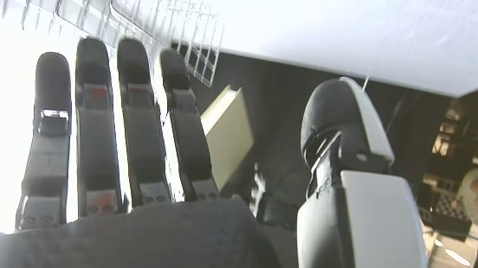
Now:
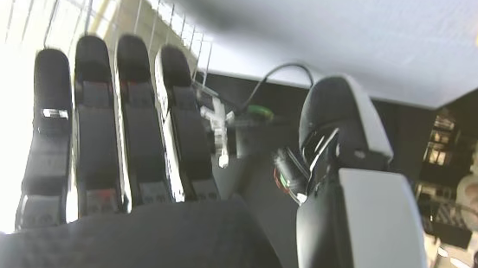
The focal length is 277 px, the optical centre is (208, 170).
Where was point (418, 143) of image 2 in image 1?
[427, 133]
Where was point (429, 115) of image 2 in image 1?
[439, 104]
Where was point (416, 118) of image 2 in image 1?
[427, 108]
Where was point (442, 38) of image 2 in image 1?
out of view
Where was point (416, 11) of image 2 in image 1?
out of view
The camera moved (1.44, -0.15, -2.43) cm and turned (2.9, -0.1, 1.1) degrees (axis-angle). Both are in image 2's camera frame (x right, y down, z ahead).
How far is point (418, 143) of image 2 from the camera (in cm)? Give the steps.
In image 1: (427, 133)
Lens distortion: too large to triangulate
Estimated depth ≈ 104.5 cm
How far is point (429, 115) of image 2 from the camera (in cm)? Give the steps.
In image 1: (439, 104)
Lens distortion: too large to triangulate
Estimated depth ≈ 102.4 cm
